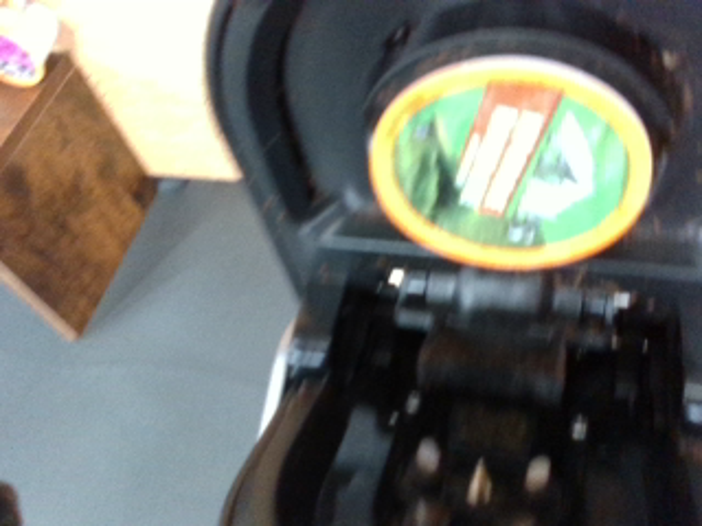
[request] 300 millimeters — is the surface at [444, 185] closer than that to the camera?
[reply] yep
[request] Work out how far the pod at [512, 143] is from the camera's viewpoint.
[reply] I'd say 117 millimeters.
[request] Taking depth into account, what's the distance between the pod at [512, 143] and the surface at [442, 64]?
[reply] 18 millimeters
[request] Please compute the straight-line distance between the surface at [474, 437] and the surface at [444, 185].
[reply] Around 58 millimeters.
[request] Compare the depth of the surface at [106, 292] and the surface at [27, 459]. Which is farther?
[reply] The surface at [106, 292] is further.
